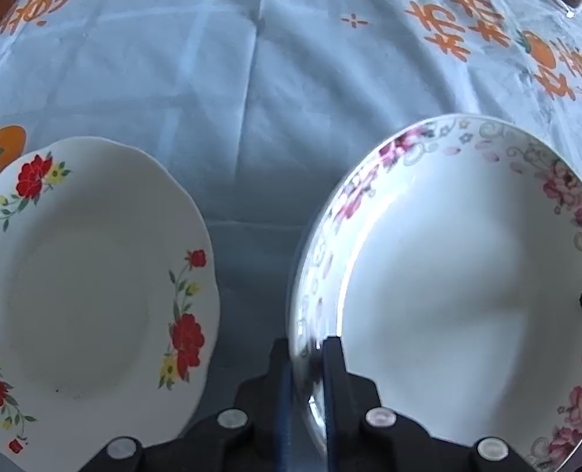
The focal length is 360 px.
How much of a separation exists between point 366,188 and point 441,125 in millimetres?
43

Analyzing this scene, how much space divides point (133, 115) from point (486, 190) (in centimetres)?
21.1

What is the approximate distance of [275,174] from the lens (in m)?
0.20

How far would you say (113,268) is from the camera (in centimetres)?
17.6

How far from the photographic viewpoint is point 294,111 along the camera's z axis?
0.22 metres

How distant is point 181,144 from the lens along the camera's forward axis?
20.6 centimetres

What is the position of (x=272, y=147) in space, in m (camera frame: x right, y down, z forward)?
(-0.011, -0.053, 0.210)

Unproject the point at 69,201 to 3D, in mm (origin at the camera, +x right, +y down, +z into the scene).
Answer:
(-125, -21, 176)

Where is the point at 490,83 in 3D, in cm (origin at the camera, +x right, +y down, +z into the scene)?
(16.3, -13.0, 24.8)

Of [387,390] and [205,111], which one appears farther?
[205,111]

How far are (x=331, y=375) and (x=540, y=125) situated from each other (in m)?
0.28

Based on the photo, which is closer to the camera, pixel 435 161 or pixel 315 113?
pixel 435 161

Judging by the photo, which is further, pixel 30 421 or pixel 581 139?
pixel 581 139

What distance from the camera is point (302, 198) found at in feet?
0.66

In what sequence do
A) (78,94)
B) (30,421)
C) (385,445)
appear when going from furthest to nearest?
(78,94) > (30,421) > (385,445)

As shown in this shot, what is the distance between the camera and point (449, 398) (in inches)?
5.53

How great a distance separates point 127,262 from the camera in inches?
6.96

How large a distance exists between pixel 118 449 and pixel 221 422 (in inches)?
0.98

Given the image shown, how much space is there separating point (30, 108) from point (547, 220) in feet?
1.13

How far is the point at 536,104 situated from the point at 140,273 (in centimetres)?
33.1

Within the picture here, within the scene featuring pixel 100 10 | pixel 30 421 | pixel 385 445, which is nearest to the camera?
pixel 385 445

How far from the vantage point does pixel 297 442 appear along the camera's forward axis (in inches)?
6.31

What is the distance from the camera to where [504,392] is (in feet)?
0.47
